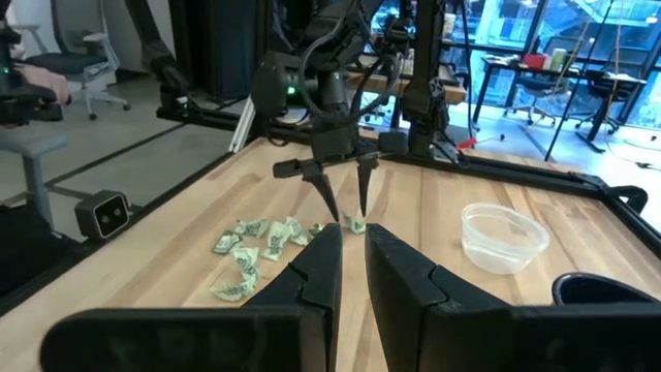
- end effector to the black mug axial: 14.8 cm
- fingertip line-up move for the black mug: 21.1 cm to the right and 13.4 cm down
